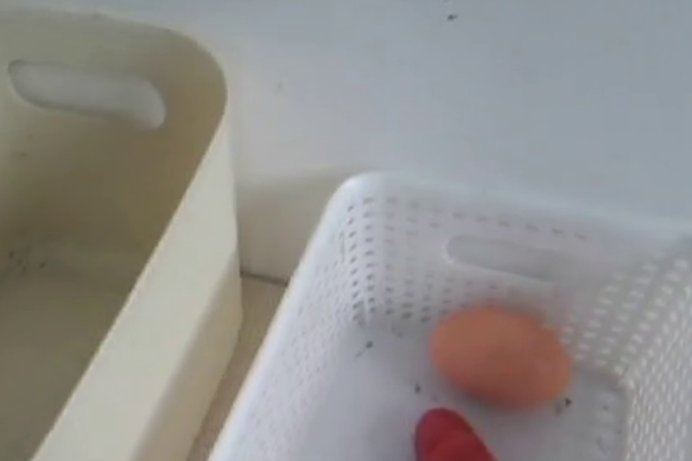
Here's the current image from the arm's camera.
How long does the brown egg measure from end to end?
5.9cm
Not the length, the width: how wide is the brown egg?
4.1cm
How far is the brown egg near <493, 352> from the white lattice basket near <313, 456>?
8.8cm
